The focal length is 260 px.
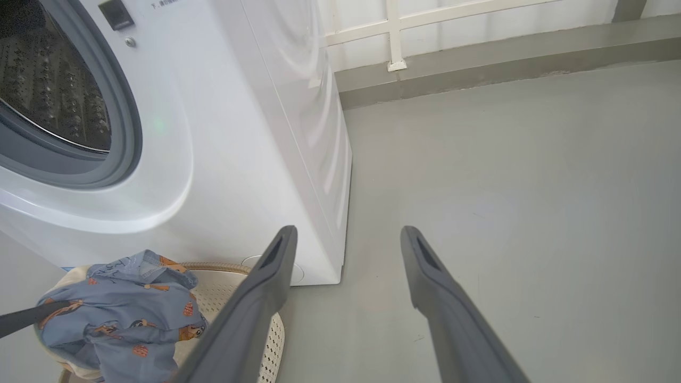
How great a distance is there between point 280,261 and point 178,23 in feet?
0.715

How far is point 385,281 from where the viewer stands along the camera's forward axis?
0.469m

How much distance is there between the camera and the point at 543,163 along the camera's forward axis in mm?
583

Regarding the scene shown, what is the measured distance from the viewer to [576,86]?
0.777 m

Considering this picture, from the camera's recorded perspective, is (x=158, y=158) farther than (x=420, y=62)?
No

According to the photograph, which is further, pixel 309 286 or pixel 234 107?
pixel 309 286

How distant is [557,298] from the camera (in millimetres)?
381

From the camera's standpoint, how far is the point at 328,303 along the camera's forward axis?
46.4 cm

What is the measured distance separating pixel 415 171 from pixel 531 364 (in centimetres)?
43.7

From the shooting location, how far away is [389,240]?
53.2cm

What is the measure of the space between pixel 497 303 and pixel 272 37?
18.73 inches

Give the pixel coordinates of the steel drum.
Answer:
(48, 80)

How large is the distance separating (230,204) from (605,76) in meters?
1.136

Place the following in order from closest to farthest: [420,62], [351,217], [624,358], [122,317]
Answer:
[122,317]
[624,358]
[351,217]
[420,62]

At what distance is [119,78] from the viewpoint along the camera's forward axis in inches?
9.82

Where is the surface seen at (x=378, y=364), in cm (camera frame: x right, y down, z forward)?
(5.7, 25.0, 37.8)

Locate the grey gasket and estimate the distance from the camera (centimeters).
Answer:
(124,132), 29.0 centimeters

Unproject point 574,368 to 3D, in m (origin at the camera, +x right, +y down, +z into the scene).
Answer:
(0.301, 0.225, 0.318)

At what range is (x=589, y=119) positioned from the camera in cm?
65.1
